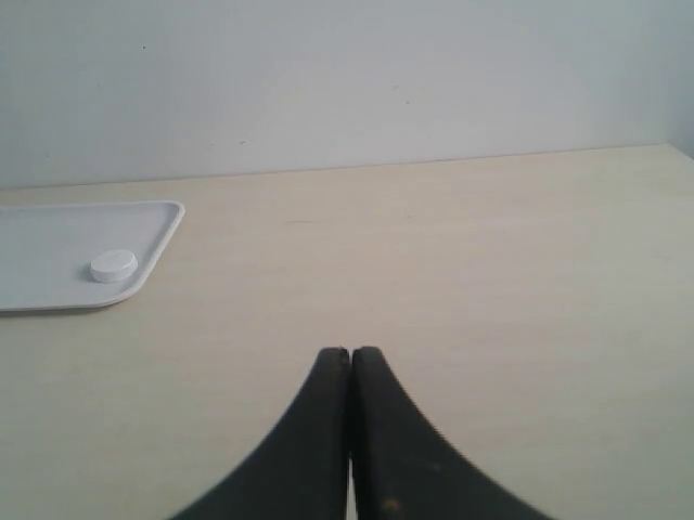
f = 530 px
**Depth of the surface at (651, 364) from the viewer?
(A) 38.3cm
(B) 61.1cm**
A

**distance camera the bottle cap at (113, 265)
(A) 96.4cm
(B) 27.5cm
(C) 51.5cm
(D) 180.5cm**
C

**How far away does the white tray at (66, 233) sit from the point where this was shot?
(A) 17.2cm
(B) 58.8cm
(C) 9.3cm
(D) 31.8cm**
B

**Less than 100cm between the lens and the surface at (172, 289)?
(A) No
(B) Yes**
B

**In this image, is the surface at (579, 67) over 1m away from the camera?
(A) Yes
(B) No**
B

